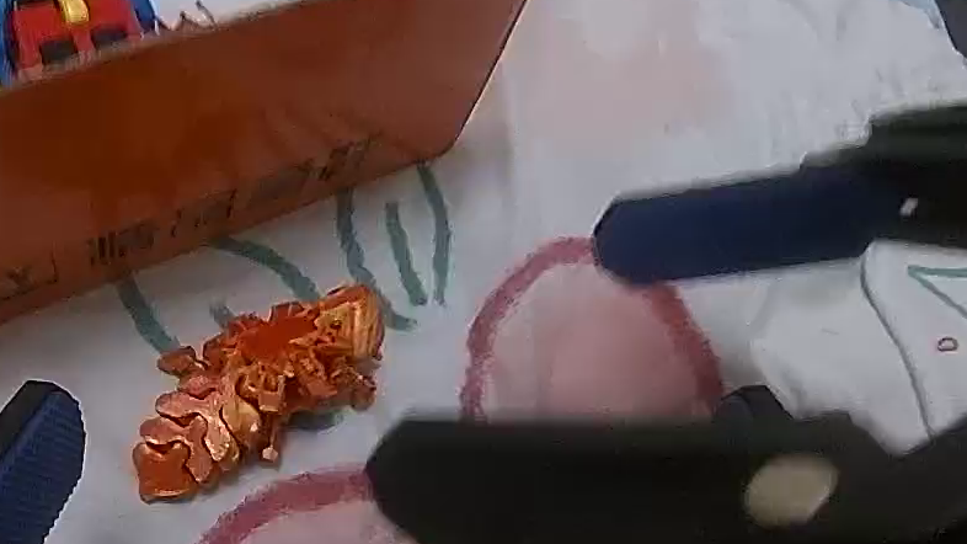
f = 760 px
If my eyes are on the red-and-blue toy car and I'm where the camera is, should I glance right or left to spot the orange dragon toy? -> Right.
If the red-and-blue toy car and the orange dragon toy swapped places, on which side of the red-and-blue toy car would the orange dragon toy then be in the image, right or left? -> Left.
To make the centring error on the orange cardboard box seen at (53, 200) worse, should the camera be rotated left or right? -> Right.
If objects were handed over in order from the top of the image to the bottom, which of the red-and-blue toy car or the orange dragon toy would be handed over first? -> The red-and-blue toy car.
